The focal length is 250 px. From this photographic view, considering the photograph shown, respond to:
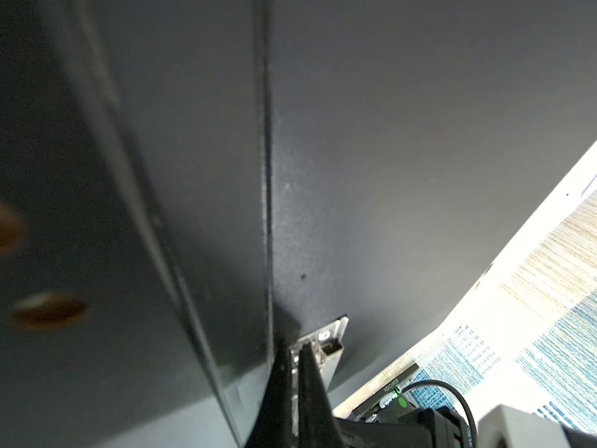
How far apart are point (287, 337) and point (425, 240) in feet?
0.24

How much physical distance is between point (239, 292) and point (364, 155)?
49 millimetres

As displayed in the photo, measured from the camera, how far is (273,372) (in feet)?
0.28

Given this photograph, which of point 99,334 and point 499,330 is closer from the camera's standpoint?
point 99,334

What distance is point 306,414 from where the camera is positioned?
66 mm

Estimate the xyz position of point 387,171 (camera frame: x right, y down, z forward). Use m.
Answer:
(0.025, -0.014, 0.068)

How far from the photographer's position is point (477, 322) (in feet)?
1.98

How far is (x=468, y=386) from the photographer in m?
0.63

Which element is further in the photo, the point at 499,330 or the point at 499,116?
the point at 499,330

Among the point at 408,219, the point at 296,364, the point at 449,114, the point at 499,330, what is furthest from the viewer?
the point at 499,330

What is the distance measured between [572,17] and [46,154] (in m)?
0.12

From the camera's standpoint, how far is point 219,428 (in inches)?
4.65

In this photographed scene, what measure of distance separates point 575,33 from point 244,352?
141mm

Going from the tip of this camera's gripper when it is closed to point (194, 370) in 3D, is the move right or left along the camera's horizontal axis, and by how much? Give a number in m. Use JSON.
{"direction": "left", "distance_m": 0.035}

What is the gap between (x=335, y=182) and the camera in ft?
0.20

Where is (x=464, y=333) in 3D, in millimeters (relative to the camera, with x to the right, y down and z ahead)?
(424, 260, 629)

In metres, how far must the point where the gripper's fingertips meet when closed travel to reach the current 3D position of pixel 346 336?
0.05

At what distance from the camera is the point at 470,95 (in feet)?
0.22

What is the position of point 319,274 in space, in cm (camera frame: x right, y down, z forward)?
(0.7, 1.6, 8.7)

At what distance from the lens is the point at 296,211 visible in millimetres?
63

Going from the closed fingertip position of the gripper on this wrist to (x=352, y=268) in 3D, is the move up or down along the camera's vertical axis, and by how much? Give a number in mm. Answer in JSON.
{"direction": "up", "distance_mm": 33}

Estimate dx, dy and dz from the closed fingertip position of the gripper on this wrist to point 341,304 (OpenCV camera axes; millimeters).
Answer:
(17, -15, 16)

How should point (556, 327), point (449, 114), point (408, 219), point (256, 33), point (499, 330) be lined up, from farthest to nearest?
point (499, 330)
point (556, 327)
point (408, 219)
point (449, 114)
point (256, 33)

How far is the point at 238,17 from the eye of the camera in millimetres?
35

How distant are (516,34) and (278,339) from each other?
0.11m

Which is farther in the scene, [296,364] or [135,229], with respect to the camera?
[296,364]

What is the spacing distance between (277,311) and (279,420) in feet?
0.10
